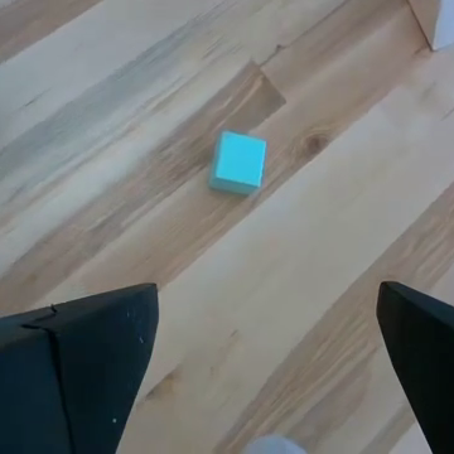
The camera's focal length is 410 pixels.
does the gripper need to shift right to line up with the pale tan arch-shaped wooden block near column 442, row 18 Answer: yes
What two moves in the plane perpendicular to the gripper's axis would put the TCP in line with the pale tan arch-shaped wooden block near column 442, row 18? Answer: 0.16 metres to the right, then 0.10 metres up
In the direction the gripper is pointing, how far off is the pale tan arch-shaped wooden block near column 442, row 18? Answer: 0.26 metres
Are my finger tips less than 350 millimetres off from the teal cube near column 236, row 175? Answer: yes
